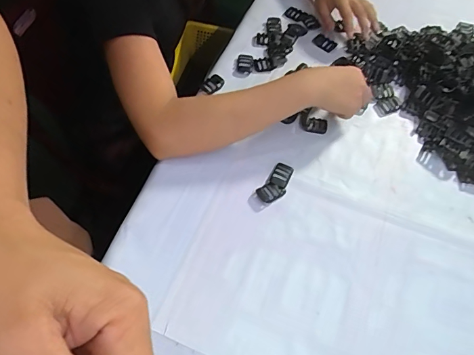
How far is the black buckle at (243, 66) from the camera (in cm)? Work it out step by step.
Endpoints: (244, 54), (244, 74)
Real size ≈ 3.3 cm
Size in the image = 74 - 54 = 20 px
Focal length ≈ 410 px
Depth = focal length * real size / size in the image = 410 * 3.3 / 20 = 67.7 cm
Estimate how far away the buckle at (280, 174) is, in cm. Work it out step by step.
Endpoints: (288, 165), (278, 186)
Real size ≈ 3.2 cm
Size in the image = sqrt((288 - 278)^2 + (186 - 165)^2) = 23 px
Depth = focal length * real size / size in the image = 410 * 3.2 / 23 = 57.0 cm
